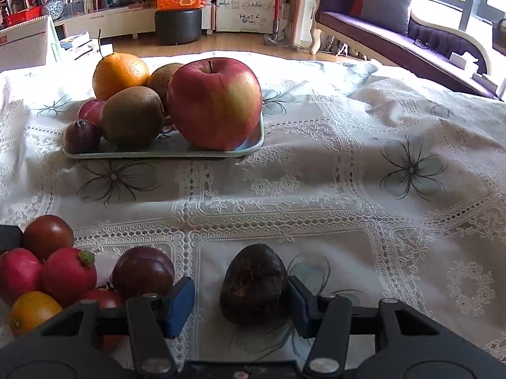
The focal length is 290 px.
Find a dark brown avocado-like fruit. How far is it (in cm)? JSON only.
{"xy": [254, 283], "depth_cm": 12.8}
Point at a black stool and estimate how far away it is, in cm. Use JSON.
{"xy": [177, 24], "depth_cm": 185.1}
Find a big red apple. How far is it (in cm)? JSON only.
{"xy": [216, 102], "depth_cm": 18.7}
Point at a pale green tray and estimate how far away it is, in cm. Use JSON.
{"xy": [158, 153], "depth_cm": 22.0}
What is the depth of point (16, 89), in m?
0.296
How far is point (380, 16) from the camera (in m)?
1.419
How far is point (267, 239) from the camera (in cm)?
18.9
